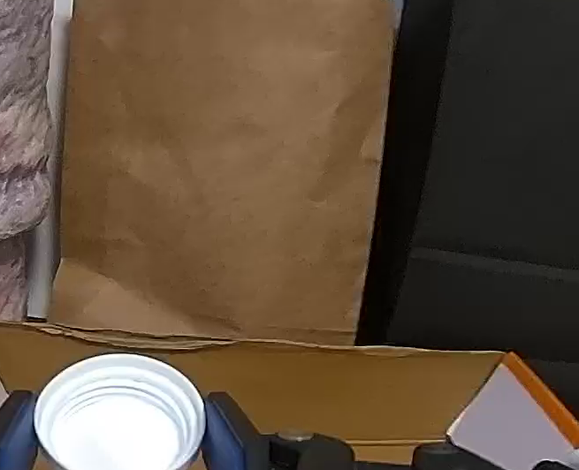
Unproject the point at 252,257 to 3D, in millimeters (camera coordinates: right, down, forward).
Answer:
(-23, 14, 411)

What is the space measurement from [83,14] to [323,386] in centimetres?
27.2

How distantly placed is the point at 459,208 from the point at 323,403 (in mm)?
138

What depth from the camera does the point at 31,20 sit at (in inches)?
13.13

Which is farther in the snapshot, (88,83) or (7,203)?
(88,83)

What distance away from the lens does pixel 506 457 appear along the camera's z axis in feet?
1.196

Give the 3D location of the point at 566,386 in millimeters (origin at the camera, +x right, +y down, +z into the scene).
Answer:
(200, 102, 429)

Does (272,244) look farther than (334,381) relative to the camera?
Yes

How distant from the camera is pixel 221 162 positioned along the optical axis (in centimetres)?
39.9

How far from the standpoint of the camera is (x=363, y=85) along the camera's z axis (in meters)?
0.403

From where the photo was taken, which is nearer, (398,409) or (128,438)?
(128,438)

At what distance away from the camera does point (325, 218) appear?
0.413m

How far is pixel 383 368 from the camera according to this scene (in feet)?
1.257

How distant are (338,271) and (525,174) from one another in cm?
13.4

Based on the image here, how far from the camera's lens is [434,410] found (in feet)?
1.327

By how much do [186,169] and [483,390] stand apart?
9.25 inches

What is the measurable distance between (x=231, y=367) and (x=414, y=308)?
0.384 ft

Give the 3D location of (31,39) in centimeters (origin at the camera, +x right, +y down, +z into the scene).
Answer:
(-14.1, -11.2, 33.8)

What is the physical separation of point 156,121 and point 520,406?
282 millimetres

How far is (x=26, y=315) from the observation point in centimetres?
45.7

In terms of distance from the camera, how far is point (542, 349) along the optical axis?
16.44 inches

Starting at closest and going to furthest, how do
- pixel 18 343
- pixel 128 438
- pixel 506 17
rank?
1. pixel 128 438
2. pixel 18 343
3. pixel 506 17

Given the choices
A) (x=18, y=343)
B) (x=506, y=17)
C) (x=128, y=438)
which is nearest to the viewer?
(x=128, y=438)
